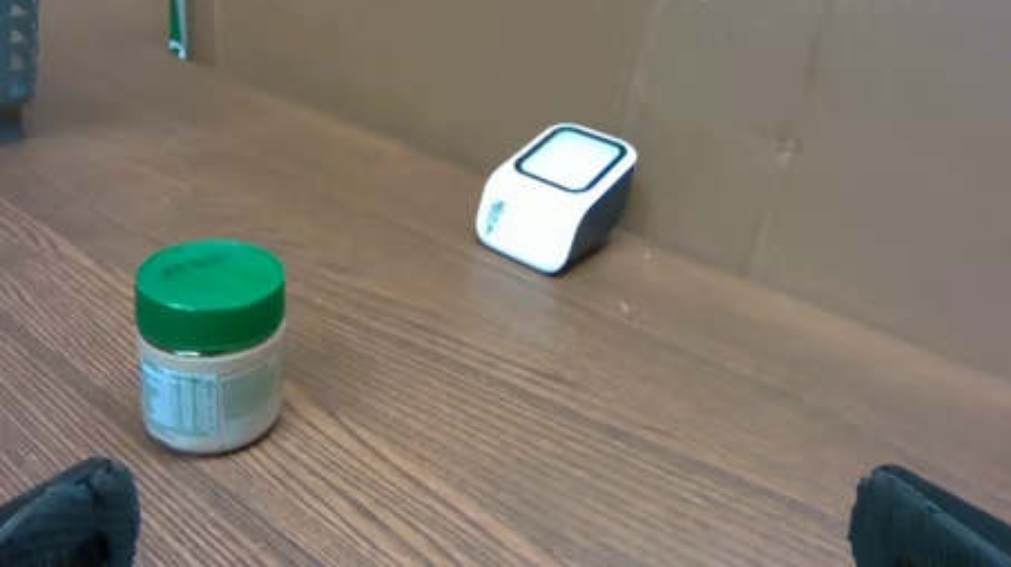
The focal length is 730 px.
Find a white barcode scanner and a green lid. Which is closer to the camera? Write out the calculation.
White barcode scanner: pixel (559, 188), depth ≈ 57.4 cm
Green lid: pixel (213, 280), depth ≈ 33.0 cm
Depths: 33.0 < 57.4
Closer to the camera: green lid
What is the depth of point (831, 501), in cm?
38.9
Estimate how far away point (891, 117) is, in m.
0.542
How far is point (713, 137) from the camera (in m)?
0.623
